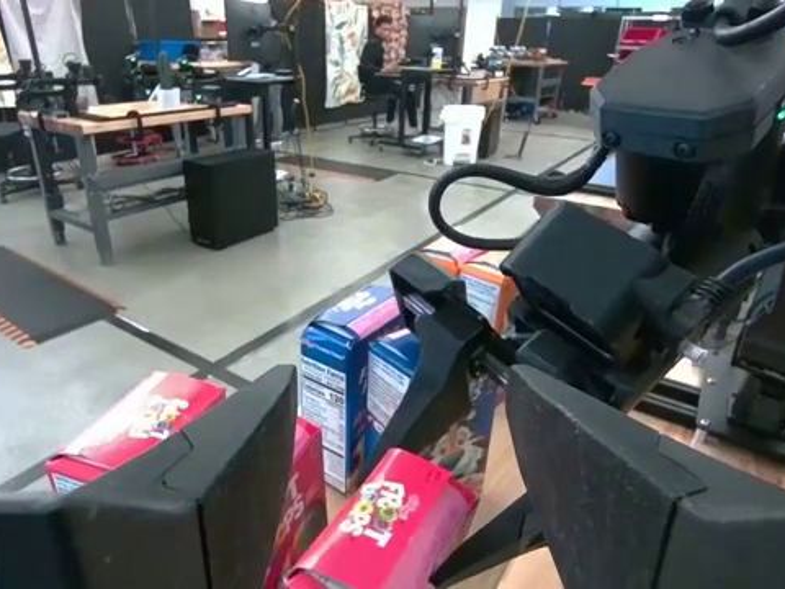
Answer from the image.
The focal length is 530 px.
What's the left-right and up-down distance between where the gripper is pointing and the blue cereal box @ (458, 452)? (Unit: m) Number only. Count right and up as positive.
[+0.048, -0.142]
What left-right shift would put the TCP in line with the orange box @ (491, 287)? (Unit: m) Number only. Positive means right.
+0.086
